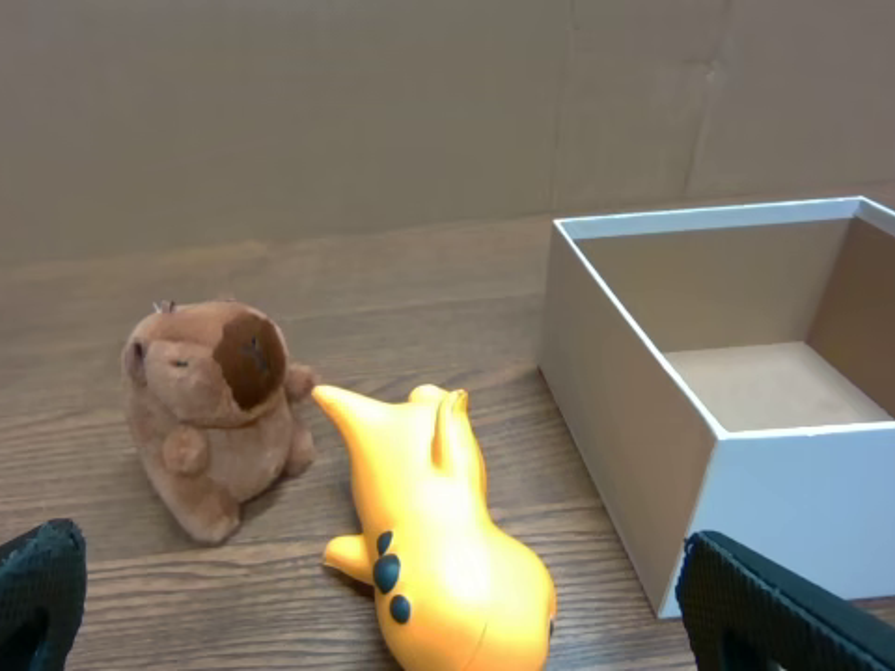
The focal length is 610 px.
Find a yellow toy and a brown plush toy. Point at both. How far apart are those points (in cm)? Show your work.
Yellow toy: pixel (463, 580), depth ≈ 20.1 cm
Brown plush toy: pixel (219, 384), depth ≈ 25.8 cm
Gap in the image plane ≈ 11.4 cm
Depth gap = 25.8 - 20.1 = 5.7 cm
Distance = √(gap in the image plane² + depth gap²) = √(11.4² + 5.7²) = 12.7 cm
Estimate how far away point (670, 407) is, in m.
0.224
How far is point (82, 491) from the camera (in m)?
0.332
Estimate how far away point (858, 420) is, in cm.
34.2
